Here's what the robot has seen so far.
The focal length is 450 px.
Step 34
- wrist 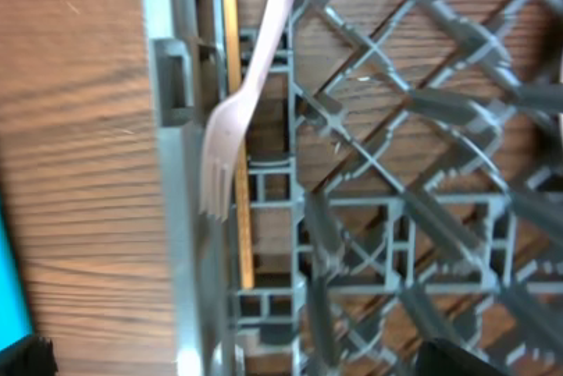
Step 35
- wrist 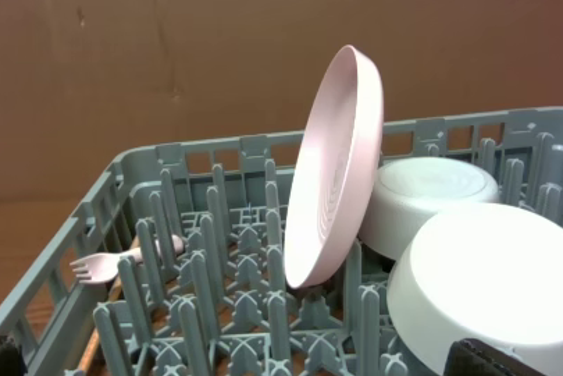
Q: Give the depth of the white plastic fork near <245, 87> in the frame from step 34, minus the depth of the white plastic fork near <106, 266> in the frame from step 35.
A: -17.9 cm
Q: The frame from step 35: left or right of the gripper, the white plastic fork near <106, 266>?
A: left
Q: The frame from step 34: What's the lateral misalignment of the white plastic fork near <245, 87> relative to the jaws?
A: right 0.4 cm
